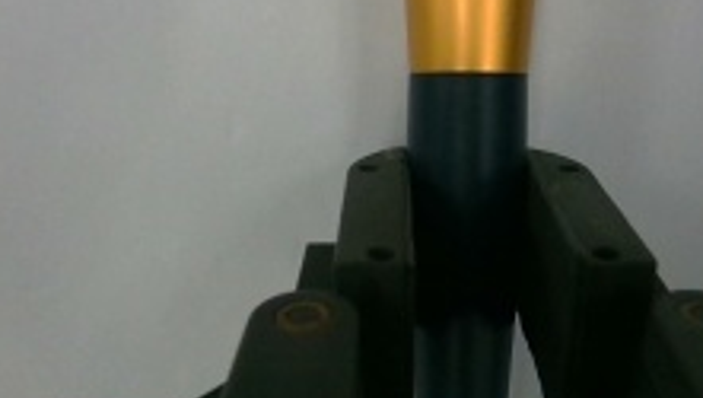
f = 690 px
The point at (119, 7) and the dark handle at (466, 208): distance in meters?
Approximately 0.066 metres

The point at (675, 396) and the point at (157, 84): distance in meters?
Approximately 0.089 metres

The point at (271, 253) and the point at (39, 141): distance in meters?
Approximately 0.042 metres

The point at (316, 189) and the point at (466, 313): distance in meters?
Approximately 0.035 metres

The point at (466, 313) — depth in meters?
Approximately 0.094 metres

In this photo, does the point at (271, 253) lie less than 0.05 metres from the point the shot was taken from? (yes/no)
No

